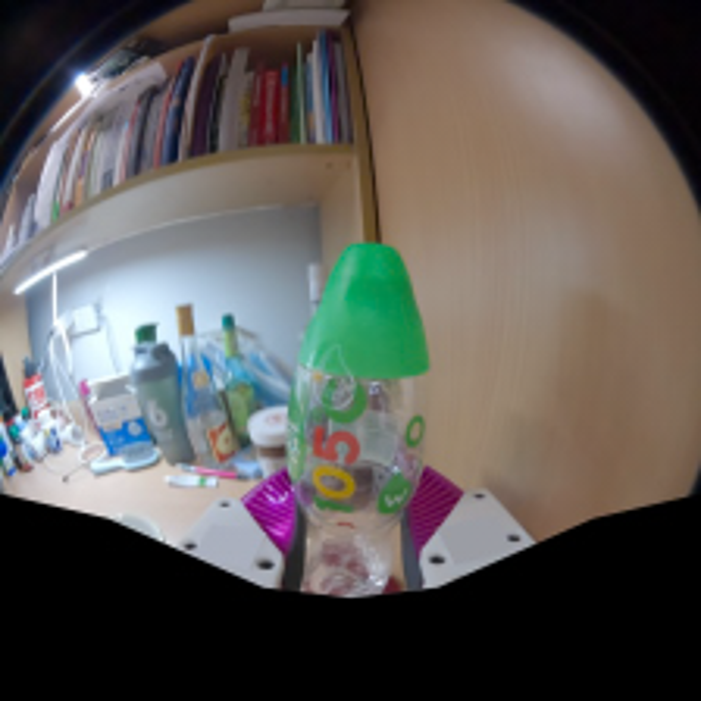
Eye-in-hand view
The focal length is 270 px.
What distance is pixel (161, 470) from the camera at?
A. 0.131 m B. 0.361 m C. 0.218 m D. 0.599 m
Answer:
B
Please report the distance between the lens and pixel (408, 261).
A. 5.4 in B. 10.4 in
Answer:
B
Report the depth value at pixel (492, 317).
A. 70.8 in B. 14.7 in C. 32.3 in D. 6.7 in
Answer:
D
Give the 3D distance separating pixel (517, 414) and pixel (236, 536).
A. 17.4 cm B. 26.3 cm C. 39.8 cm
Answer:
A
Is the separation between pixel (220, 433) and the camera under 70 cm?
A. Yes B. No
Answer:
A
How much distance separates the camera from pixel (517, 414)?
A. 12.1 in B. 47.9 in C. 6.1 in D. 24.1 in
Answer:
C
